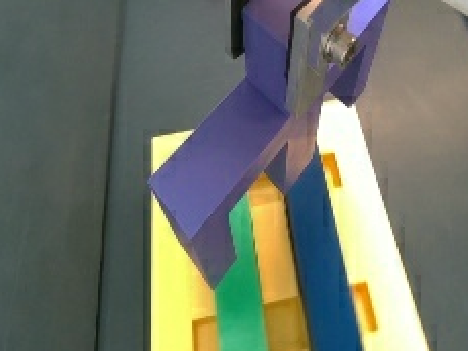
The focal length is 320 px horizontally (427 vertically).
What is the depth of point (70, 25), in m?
0.428
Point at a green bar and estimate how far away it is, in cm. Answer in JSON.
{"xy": [244, 349], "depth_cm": 24.5}
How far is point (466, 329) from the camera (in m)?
0.316
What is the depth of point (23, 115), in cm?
34.1
